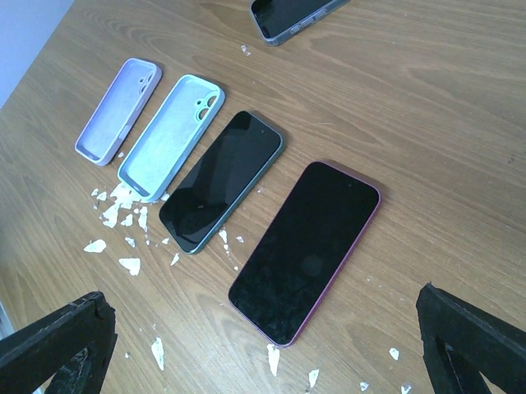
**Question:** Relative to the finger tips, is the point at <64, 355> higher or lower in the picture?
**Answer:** lower

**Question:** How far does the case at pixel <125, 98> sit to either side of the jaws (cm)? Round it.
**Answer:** 19 cm left

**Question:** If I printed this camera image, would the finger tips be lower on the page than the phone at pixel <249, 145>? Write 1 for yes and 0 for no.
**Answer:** 1

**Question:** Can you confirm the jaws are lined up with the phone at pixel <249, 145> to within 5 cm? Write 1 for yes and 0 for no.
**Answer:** 1

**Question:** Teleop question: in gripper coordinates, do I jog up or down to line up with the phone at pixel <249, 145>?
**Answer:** down

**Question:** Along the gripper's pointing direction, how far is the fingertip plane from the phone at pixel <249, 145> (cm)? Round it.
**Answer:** 23 cm

